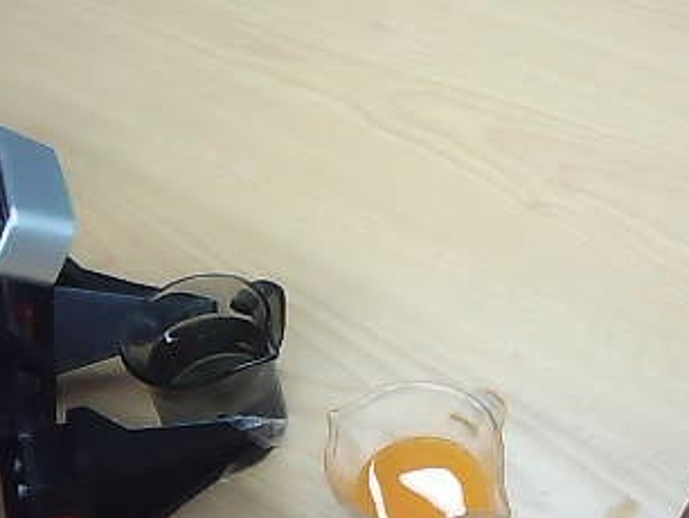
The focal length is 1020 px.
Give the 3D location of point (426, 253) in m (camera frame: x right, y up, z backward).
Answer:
(0.040, 0.003, -0.500)

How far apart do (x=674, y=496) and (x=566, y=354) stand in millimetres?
79

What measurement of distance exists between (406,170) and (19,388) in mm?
246

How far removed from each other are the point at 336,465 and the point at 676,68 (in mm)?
350

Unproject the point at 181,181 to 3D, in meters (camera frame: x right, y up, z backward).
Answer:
(-0.090, 0.043, -0.565)

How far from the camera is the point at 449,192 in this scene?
0.529 metres

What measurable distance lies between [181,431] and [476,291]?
0.163 meters

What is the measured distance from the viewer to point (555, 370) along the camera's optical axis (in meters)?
0.438

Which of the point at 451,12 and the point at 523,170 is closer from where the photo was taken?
the point at 523,170

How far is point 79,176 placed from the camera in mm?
578

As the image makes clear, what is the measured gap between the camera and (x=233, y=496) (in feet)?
1.364

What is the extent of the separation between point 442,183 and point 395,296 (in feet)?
0.272

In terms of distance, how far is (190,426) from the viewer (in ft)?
1.246

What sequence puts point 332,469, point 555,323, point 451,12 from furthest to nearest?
1. point 451,12
2. point 555,323
3. point 332,469

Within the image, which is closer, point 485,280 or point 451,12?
point 485,280

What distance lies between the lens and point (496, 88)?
1.932 feet

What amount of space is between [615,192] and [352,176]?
13.9cm

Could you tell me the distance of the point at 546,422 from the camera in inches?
16.54

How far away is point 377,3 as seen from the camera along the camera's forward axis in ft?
2.215

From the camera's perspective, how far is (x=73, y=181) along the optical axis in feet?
1.894

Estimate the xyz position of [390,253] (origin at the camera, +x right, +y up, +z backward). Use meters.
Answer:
(0.023, 0.003, -0.503)

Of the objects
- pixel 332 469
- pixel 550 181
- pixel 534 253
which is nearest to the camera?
pixel 332 469
